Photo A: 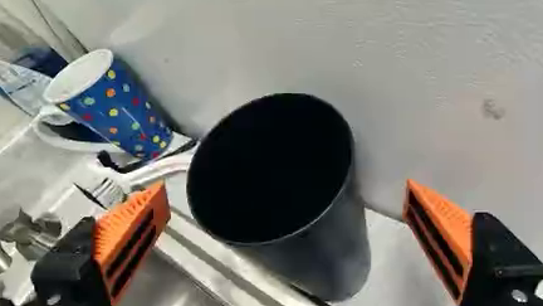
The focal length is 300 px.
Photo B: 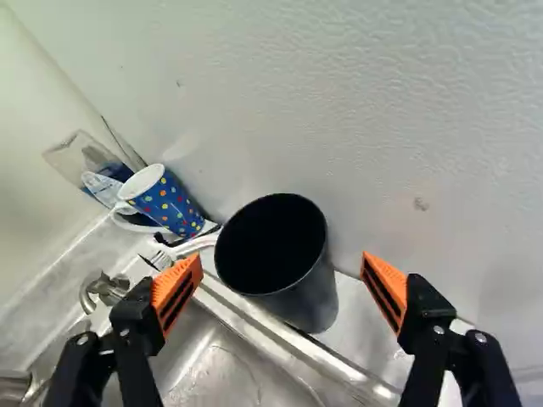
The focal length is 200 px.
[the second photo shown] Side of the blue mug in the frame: left.
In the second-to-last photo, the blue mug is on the left.
